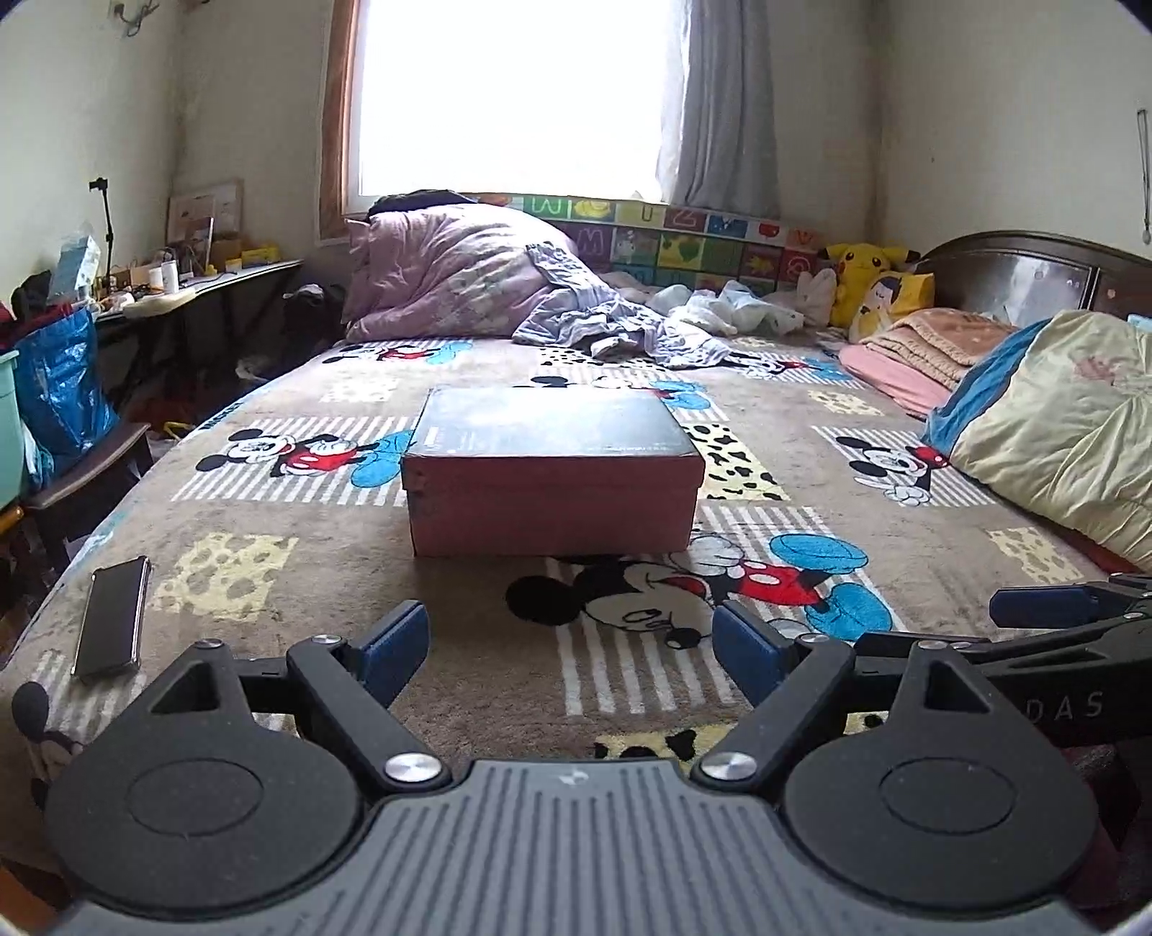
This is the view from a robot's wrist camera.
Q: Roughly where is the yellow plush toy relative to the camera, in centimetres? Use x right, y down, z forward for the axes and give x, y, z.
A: [109.9, -76.3, 172.9]
